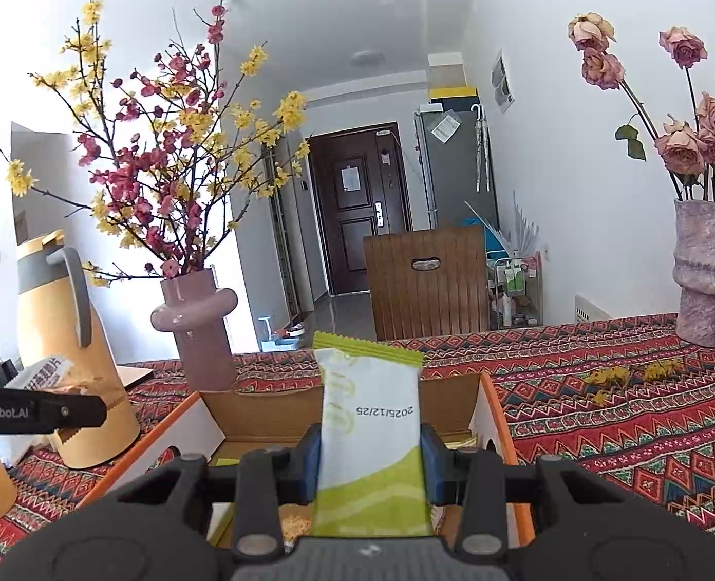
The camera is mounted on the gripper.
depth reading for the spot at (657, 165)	723 millimetres
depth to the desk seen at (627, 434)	299 millimetres
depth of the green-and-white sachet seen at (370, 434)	111 millimetres
